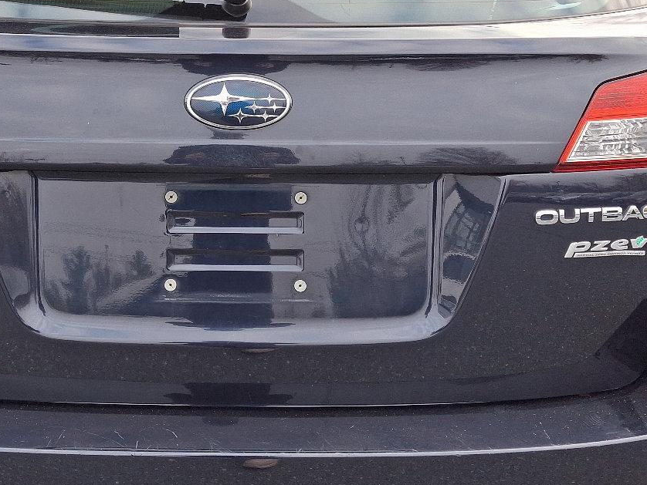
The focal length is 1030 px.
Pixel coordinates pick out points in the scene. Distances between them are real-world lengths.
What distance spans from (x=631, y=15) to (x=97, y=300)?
1.07 m

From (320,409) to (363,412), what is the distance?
0.23ft

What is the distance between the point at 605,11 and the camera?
1886 millimetres

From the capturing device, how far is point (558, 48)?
171 centimetres

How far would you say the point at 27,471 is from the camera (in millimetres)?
1608

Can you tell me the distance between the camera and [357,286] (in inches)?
66.0

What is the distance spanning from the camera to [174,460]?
1.63 meters

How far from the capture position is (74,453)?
1.61 metres

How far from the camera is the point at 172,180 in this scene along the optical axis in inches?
63.1

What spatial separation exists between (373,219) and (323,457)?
1.27ft

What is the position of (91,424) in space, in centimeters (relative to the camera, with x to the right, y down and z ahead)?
(-38, 30, 166)

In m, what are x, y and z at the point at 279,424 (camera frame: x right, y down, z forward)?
(-0.07, 0.30, 1.69)

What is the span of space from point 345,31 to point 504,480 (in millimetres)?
770

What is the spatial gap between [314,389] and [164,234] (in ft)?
1.17

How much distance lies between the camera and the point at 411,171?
1.64m

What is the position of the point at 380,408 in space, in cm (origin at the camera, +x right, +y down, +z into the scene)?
(9, 27, 173)

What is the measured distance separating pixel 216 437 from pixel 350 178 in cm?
47

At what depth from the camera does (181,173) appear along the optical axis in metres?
1.60
